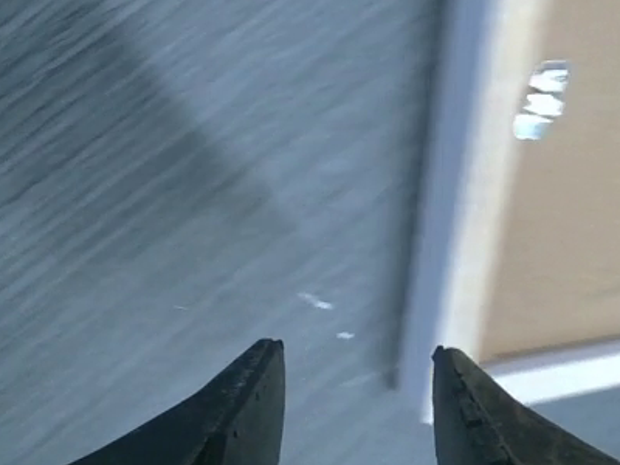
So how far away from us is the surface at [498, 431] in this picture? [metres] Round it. 0.09
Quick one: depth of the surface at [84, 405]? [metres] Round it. 0.19
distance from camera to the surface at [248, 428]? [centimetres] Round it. 10
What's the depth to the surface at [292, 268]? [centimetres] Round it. 20
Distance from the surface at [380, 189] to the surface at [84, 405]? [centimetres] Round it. 10
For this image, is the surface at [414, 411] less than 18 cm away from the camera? no
